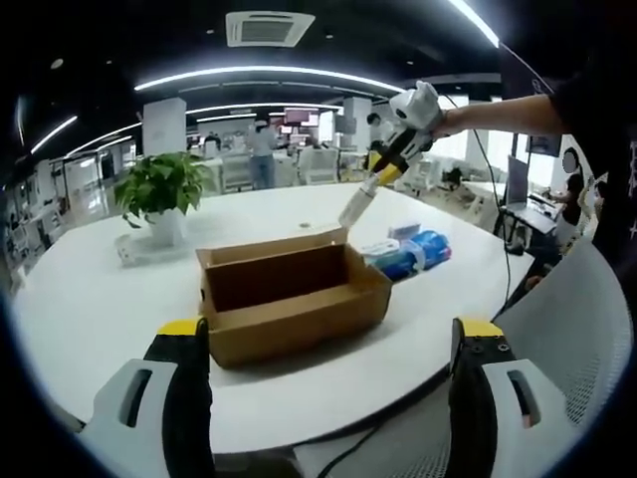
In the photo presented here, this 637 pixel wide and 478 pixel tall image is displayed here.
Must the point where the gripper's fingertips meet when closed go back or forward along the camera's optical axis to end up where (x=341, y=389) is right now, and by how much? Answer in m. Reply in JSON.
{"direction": "forward", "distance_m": 0.110}

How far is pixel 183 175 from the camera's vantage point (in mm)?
525

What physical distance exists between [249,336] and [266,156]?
9.824ft

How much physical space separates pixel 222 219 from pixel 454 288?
2.701 ft

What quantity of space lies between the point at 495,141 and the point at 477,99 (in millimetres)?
1214

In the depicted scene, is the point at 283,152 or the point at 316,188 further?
the point at 283,152

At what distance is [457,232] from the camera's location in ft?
2.39

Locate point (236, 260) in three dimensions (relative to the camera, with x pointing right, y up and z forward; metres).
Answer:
(-0.228, -0.068, 0.496)

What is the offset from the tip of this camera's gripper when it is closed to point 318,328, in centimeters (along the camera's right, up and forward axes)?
(-1.1, -8.6, 15.9)

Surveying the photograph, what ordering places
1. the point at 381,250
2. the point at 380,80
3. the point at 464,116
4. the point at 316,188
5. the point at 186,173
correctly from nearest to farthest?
the point at 464,116
the point at 381,250
the point at 186,173
the point at 316,188
the point at 380,80

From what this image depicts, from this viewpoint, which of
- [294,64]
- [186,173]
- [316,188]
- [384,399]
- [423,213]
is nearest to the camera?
[384,399]

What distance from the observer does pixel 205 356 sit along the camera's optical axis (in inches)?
3.01

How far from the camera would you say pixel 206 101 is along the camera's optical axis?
15.009ft

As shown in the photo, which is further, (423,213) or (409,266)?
(423,213)

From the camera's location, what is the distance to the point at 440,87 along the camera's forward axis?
406.1 cm

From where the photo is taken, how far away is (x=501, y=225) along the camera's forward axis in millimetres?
877

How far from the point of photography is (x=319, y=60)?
3.42 metres

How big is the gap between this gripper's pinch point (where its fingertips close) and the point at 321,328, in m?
0.18

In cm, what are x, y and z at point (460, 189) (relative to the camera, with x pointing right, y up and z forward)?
(312.8, 102.2, 418.1)

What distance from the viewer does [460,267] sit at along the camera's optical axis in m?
0.51

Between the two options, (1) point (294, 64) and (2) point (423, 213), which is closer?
(2) point (423, 213)

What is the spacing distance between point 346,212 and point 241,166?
321.6 cm

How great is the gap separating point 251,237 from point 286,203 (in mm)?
358

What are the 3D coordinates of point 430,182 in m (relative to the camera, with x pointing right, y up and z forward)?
(2.054, 1.003, 3.763)

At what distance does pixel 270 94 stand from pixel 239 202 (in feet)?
20.07

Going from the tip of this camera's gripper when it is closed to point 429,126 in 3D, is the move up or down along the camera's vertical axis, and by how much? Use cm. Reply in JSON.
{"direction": "up", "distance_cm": 23.0}

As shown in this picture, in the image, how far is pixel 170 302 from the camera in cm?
34.8
